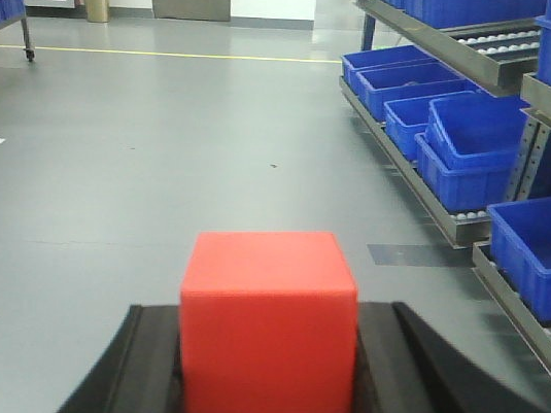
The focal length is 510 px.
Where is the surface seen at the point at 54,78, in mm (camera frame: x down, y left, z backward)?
(-895, 1549, -3547)

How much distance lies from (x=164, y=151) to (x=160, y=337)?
2.538m

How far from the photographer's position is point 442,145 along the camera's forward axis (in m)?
1.754

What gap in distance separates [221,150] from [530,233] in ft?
5.036

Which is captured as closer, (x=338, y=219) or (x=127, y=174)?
(x=338, y=219)

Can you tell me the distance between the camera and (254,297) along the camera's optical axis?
0.308 feet

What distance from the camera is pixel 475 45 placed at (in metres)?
1.708

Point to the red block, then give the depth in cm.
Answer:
(267,320), 9.6 cm

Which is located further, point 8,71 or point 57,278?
point 8,71

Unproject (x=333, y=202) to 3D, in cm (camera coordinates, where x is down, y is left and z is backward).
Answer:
(-1.9, -24.7, -219.6)

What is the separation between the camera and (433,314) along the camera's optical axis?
160.8 centimetres

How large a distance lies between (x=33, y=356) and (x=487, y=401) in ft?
4.966

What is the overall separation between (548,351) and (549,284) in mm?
159

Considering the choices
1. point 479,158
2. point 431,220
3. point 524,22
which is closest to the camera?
point 479,158

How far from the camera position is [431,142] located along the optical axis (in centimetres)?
186.4

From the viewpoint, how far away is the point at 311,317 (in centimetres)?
9.7

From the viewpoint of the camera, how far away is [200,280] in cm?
9.6

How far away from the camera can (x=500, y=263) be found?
1464 mm
